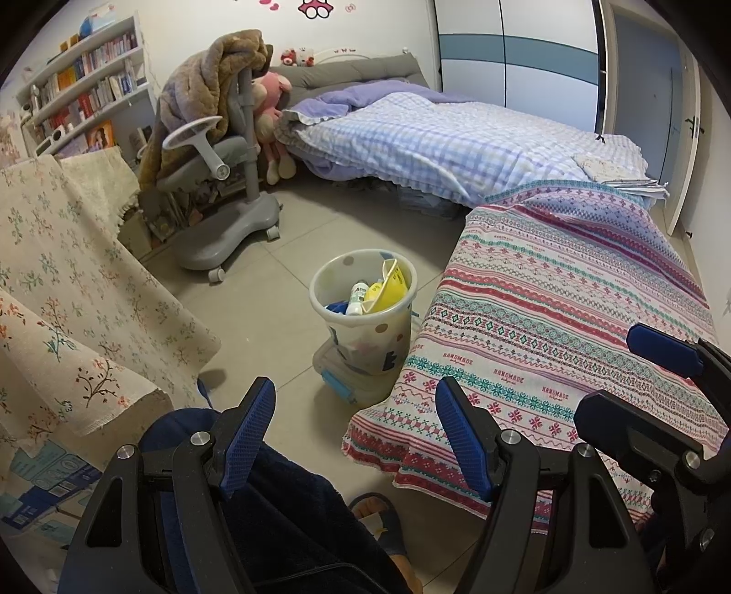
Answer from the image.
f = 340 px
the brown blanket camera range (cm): 60
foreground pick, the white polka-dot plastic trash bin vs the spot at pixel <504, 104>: white polka-dot plastic trash bin
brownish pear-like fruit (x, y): no brownish pear-like fruit in view
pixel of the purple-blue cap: purple-blue cap not visible
